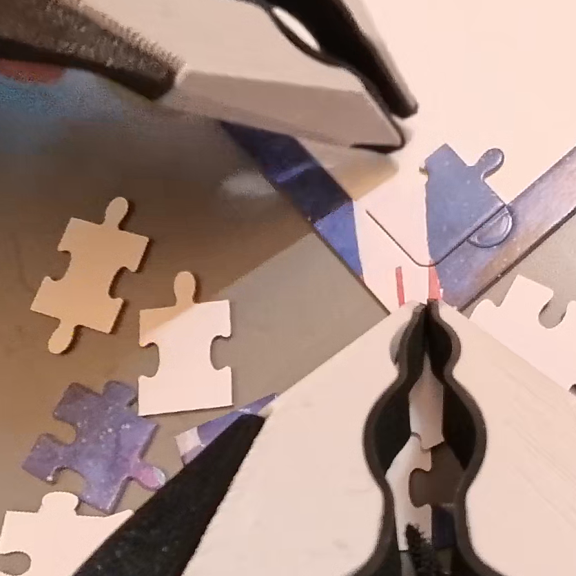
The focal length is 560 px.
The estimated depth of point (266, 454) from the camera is 8.8 cm.
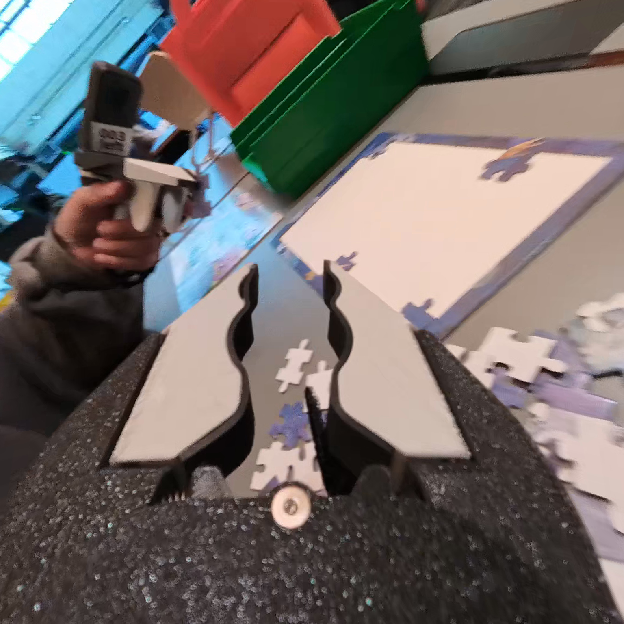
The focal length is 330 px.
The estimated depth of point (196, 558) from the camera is 4.7 cm.
